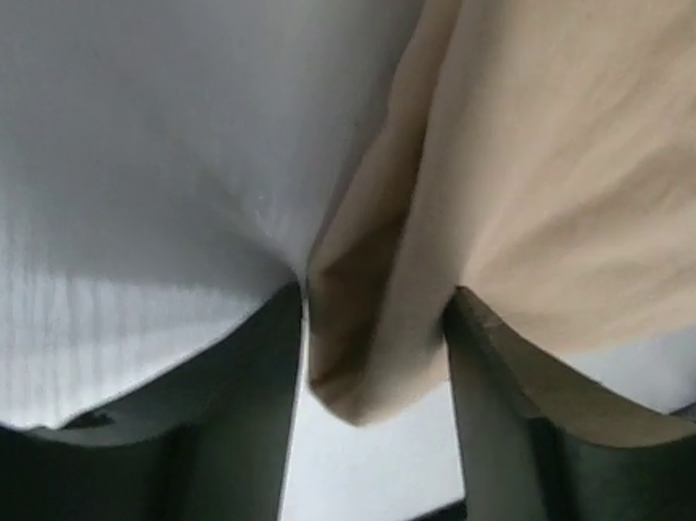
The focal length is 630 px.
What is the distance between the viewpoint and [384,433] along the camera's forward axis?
0.238 metres

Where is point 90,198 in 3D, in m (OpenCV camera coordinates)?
(-0.043, -0.011, 0.108)

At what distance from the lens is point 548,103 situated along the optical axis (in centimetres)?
12.2

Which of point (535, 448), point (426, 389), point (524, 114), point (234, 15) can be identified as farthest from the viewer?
point (426, 389)

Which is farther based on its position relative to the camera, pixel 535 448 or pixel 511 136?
pixel 511 136

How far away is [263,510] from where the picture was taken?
0.101 m

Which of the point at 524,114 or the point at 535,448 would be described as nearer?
the point at 535,448

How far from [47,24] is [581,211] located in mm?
125

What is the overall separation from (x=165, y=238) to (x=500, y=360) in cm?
6.6

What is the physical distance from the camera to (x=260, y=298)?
147mm

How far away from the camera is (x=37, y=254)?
11.1cm

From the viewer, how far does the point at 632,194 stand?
160 millimetres

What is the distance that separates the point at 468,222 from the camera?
12.7 centimetres

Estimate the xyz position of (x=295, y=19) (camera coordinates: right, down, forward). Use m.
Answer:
(-0.008, -0.039, 0.099)

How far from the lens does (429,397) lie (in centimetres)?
23.2

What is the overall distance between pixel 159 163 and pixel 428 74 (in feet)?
0.163

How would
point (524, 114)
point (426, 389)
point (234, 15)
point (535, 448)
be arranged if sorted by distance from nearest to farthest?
point (535, 448)
point (234, 15)
point (524, 114)
point (426, 389)

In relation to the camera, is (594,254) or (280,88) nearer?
(280,88)

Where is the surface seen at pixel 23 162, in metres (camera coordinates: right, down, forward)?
(-0.050, -0.015, 0.098)

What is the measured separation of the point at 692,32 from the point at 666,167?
1.52 inches

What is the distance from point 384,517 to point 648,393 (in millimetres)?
178

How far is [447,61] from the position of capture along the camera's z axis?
10.7cm

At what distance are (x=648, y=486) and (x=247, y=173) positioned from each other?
0.091 m
